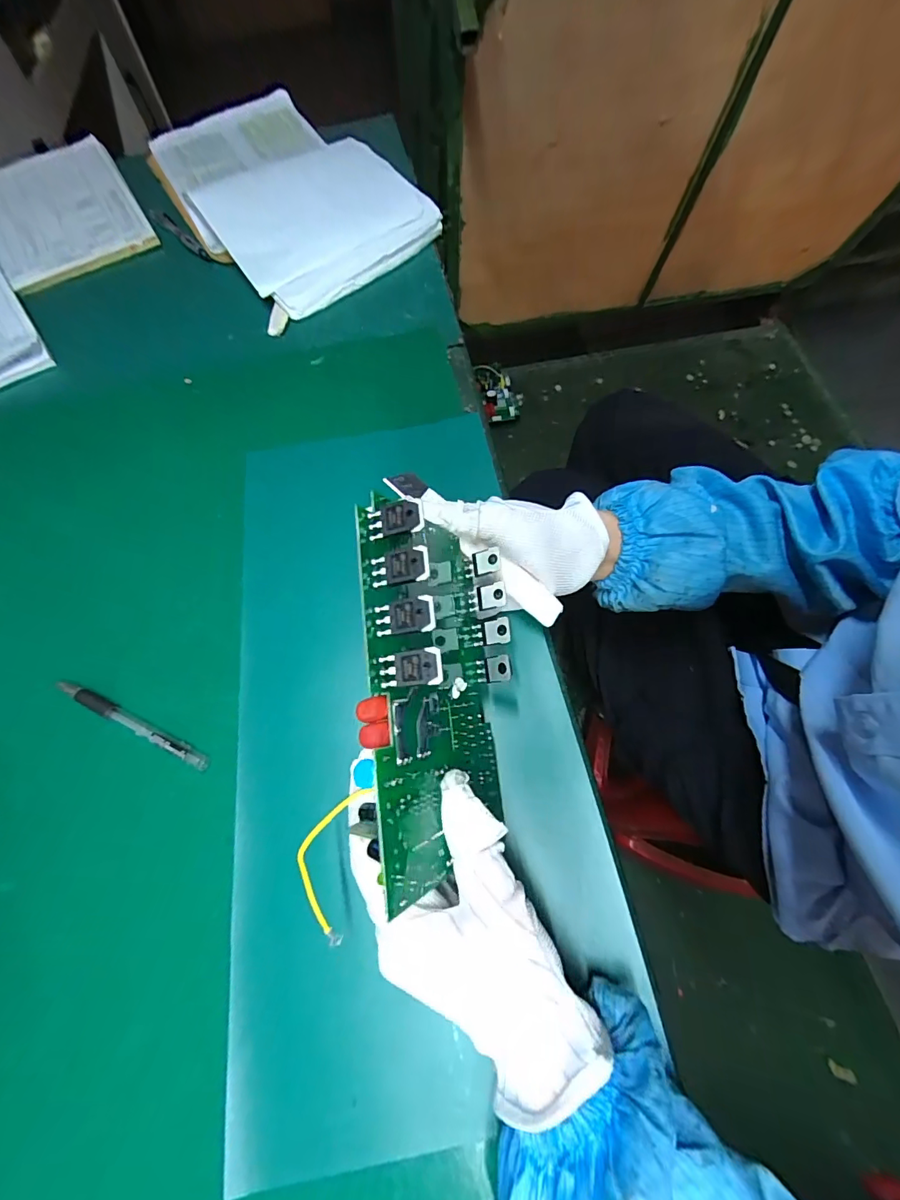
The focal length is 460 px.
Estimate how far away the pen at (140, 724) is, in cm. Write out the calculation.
Edge pixels: (58, 682), (207, 766)
Physical size across the line of sight ≈ 11.9 cm
Size in pixels = √((207 - 58)² + (766 - 682)²) = 171 px
Distance from the camera = focal length · physical size / size in pixels = 460 · 11.9 / 171 = 32.0 cm
